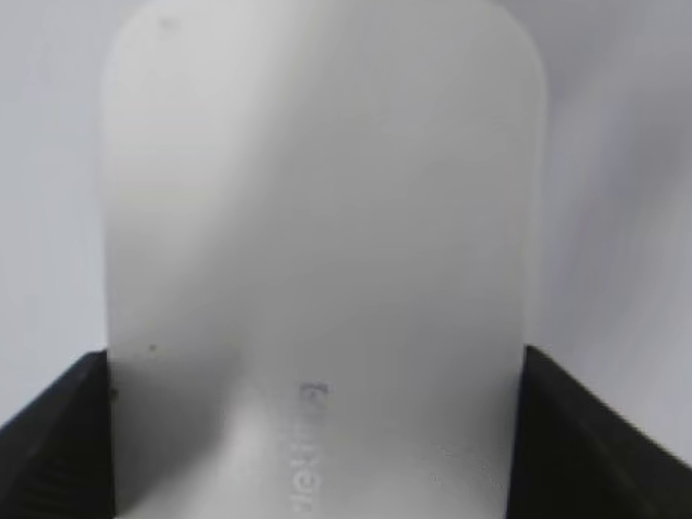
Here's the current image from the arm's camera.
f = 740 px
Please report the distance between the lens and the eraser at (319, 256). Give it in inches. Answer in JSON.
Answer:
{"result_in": 4.2}
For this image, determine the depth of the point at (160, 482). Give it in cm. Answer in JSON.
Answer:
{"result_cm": 11.3}
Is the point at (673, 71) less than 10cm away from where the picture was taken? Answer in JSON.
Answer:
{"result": false}
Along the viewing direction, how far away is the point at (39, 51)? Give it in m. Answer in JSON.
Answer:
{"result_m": 0.177}
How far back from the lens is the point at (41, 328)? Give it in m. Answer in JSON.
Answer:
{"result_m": 0.196}
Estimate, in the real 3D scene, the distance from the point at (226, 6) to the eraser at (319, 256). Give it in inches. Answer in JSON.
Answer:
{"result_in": 1.5}
